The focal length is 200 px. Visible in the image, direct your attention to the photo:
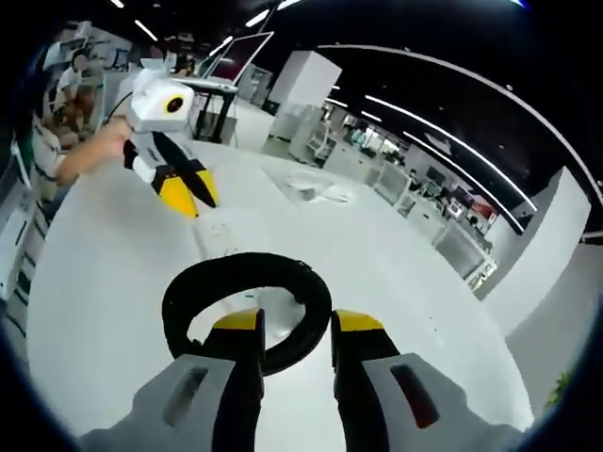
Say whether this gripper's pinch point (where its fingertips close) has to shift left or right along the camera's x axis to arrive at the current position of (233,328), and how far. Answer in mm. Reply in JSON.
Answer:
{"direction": "left", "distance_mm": 42}

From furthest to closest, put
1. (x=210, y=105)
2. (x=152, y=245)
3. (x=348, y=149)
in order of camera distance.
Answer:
(x=348, y=149), (x=210, y=105), (x=152, y=245)

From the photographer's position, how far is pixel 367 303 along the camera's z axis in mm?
291

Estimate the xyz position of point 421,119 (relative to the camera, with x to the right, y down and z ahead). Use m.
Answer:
(2.895, -2.553, 3.622)

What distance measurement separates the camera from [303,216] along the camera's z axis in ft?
1.41

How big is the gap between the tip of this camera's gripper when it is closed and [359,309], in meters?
0.18

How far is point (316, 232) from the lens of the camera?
1.304 feet

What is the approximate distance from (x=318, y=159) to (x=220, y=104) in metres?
1.98

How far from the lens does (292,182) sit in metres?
0.51

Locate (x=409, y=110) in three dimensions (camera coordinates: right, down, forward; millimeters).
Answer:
(2643, -2798, 3723)

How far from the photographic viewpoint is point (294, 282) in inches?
3.86

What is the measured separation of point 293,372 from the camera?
0.524 ft

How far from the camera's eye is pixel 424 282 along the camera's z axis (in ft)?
1.46

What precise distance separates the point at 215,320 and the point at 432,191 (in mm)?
5152

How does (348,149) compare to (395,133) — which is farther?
(395,133)

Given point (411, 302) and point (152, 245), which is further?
point (411, 302)

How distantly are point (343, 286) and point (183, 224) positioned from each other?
258 millimetres

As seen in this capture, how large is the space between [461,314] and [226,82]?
102.3cm

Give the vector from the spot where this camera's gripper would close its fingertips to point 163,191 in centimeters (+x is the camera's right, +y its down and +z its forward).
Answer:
(-15.0, -9.0, 3.9)

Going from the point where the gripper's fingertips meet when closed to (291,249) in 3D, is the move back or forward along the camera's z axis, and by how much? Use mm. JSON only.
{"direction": "forward", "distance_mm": 189}

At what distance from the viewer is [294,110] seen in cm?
416.5

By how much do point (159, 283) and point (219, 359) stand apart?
0.16 m

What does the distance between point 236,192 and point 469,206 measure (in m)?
5.24

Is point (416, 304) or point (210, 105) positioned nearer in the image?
point (416, 304)

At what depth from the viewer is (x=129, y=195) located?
0.732ft

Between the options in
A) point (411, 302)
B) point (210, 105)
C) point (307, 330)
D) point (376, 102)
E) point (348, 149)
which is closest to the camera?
point (307, 330)

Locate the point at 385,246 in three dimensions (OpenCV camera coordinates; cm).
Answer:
(23.1, 5.5, 50.4)
